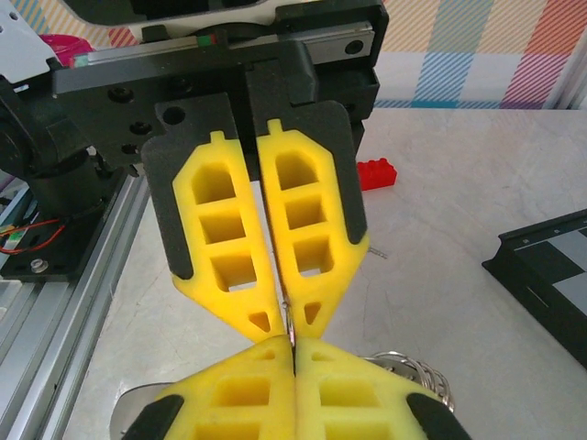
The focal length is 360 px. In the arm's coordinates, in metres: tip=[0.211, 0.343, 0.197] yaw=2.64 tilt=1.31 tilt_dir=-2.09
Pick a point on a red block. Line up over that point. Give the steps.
Red block: at (376, 173)
Going straight down, the gripper lands: below the picture
Error right in the picture ≈ 0.114 m
Error up in the picture ≈ 0.323 m
Picture right, in the arm's axes = (cos(yaw), sin(yaw)) = (cos(2.64), sin(2.64)) = (-0.877, 0.481)
Picture up, in the arm's axes = (-sin(yaw), cos(yaw)) = (-0.481, -0.877)
Move = error right × picture right + error up × picture up = 0.114 × (-0.877, 0.481) + 0.323 × (-0.481, -0.877) = (-0.255, -0.228) m
Target = tip + move = (0.211, 0.343) + (-0.255, -0.228) = (-0.044, 0.115) m
Distance to move = √((-0.255)² + (-0.228)²) = 0.342 m
Already lined up (within 0.02 m)? 0.342 ≥ 0.02, so no
